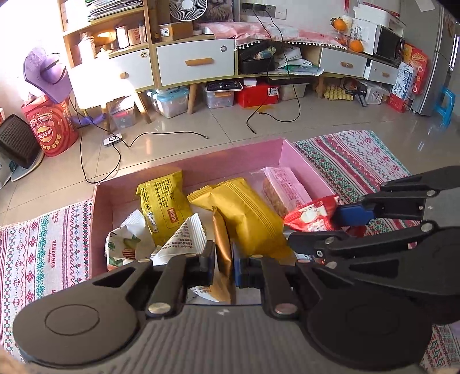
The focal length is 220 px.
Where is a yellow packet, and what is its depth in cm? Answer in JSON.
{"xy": [253, 223], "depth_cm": 18.2}
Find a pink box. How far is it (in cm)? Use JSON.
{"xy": [115, 200], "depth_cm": 24.3}
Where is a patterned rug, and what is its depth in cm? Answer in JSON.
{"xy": [353, 160], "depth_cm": 31.8}
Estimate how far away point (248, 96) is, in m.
1.051
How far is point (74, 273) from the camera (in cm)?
19.1
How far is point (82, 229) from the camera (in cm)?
23.0
